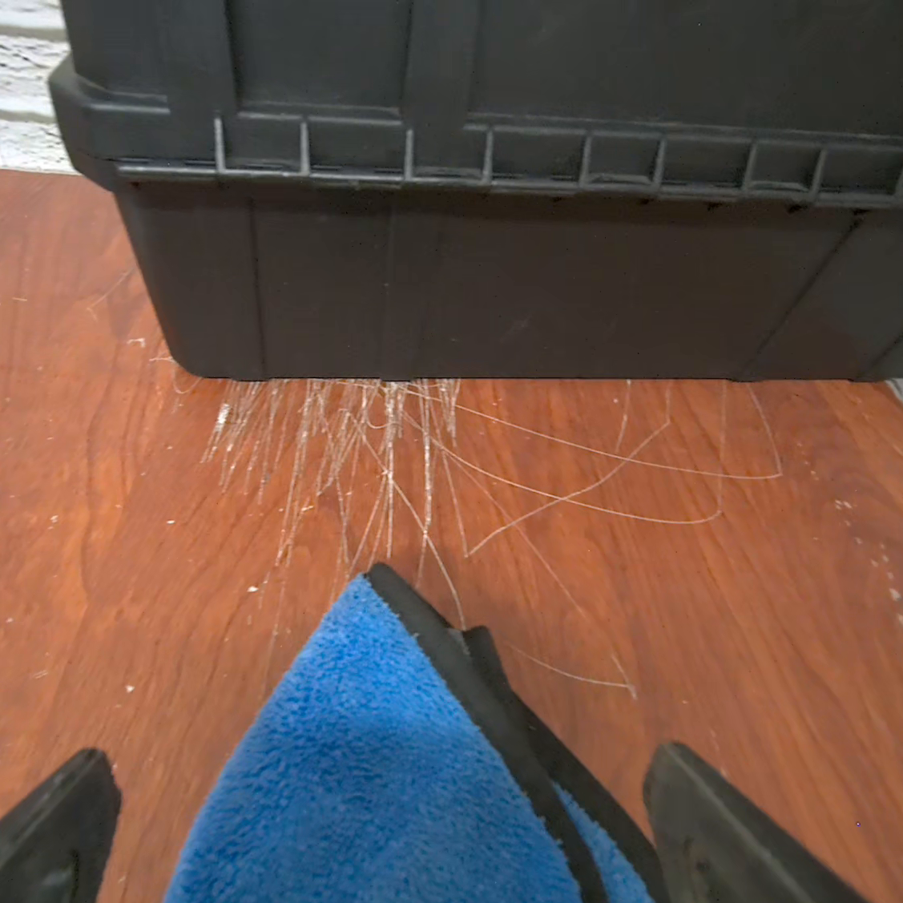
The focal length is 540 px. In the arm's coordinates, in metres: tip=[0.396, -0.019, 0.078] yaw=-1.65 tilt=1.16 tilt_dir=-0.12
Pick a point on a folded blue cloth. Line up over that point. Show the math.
Folded blue cloth: pixel (334, 832)
Going straight down, the gripper lands at: (375, 830)
Offset right in the picture ≈ -0.009 m
Offset up in the picture ≈ -0.001 m
Picture right, in the arm's axes = (cos(yaw), sin(yaw)) = (cos(-1.65), sin(-1.65)) = (-0.079, -0.997)
Picture up, in the arm's axes = (-sin(yaw), cos(yaw)) = (0.997, -0.079)
Move = offset right * picture right + offset up * picture up = -0.009 * (-0.079, -0.997) + (-0.001) * (0.997, -0.079) = (0.000, 0.009) m
Goal = tip + move = (0.396, -0.019) + (0.000, 0.009) = (0.396, -0.010) m
Length of the move = sqrt(0.000^2 + 0.009^2) = 0.009 m
Lined up already (within 0.02 m)? 0.009 < 0.02, so yes
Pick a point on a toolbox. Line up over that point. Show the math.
Toolbox: pixel (558, 249)
Going straight down, the gripper lands at: (375, 830)
Offset right in the picture ≈ 0.060 m
Offset up in the picture ≈ 0.162 m
Picture right, in the arm's axes = (cos(yaw), sin(yaw)) = (cos(-1.65), sin(-1.65)) = (-0.079, -0.997)
Picture up, in the arm's axes = (-sin(yaw), cos(yaw)) = (0.997, -0.079)
Move = offset right * picture right + offset up * picture up = 0.060 * (-0.079, -0.997) + 0.162 * (0.997, -0.079) = (0.157, -0.073) m
Goal = tip + move = (0.396, -0.019) + (0.157, -0.073) = (0.553, -0.092) m
Length of the move = sqrt(0.157^2 + (-0.073)^2) = 0.173 m
Lined up already (within 0.02 m)? 0.173 >= 0.02, so no
